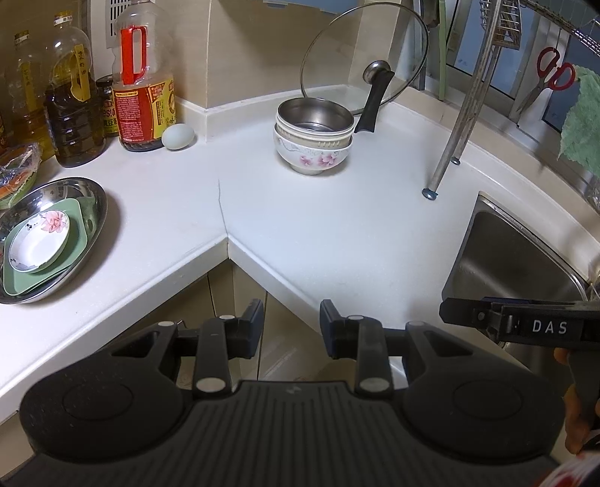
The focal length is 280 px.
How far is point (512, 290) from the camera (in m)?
0.54
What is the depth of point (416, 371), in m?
0.07
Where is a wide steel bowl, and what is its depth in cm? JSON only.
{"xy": [59, 190], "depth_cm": 29.6}
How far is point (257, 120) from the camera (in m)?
0.53
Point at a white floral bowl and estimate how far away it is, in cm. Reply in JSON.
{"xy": [305, 159], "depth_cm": 38.2}
